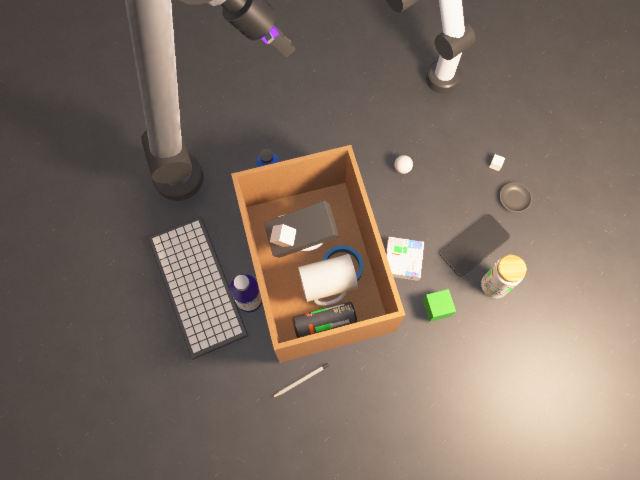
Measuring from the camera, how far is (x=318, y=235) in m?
1.284

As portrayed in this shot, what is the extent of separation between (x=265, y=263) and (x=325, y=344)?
0.250m

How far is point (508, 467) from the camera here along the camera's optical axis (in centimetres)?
125.8

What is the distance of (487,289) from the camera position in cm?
134.7

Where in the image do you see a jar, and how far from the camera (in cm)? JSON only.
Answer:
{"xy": [503, 276], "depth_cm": 124.6}

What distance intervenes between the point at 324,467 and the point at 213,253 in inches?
20.41

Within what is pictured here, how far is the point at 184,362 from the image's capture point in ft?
4.361

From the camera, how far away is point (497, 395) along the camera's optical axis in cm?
130.5

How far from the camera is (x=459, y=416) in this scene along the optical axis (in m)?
1.291

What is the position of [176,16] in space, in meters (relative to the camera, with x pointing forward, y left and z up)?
(1.626, 0.378, 0.589)

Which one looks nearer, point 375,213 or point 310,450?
point 310,450

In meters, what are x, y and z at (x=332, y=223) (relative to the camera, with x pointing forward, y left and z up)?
(1.293, -0.026, 0.035)

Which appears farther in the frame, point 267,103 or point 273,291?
point 267,103

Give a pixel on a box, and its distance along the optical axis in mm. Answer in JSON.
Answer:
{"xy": [405, 257], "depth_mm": 1378}

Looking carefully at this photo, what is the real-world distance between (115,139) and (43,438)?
699 millimetres

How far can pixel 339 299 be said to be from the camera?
135.7 centimetres

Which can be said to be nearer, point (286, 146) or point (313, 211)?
point (313, 211)

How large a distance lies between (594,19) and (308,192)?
896 millimetres

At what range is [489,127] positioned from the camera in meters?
1.515
